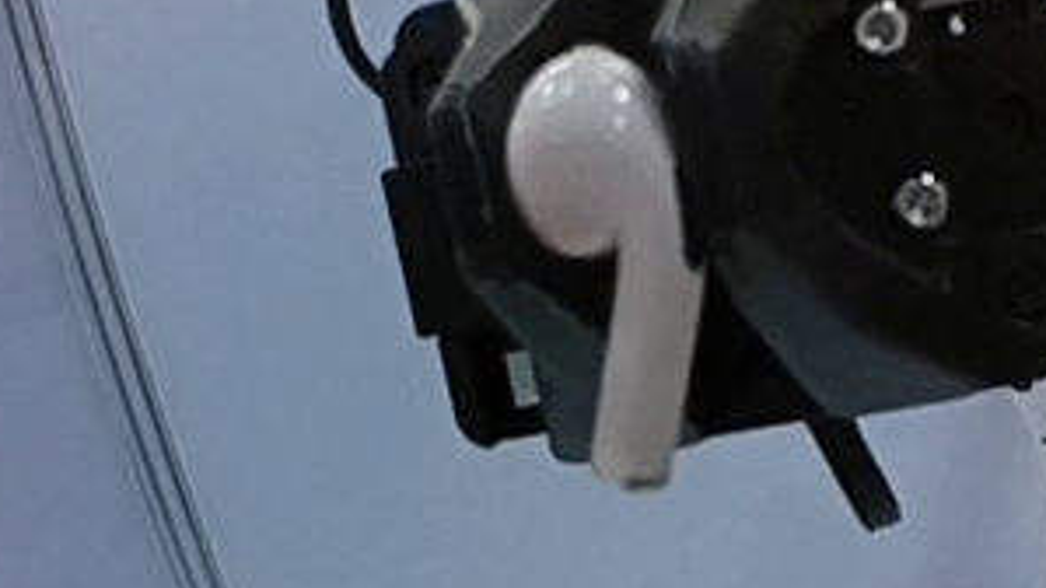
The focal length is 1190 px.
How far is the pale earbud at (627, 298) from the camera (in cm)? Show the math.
True size ~ 3.1 cm
Endpoints: (562, 54), (671, 463)
Size in pixels = sqrt((671 - 562)**2 + (463 - 54)**2) = 423 px
Depth = focal length * true size / size in pixels = 1190 * 3.1 / 423 = 8.7 cm
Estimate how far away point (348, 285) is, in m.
0.98
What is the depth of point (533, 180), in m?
0.08
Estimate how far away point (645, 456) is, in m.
0.09
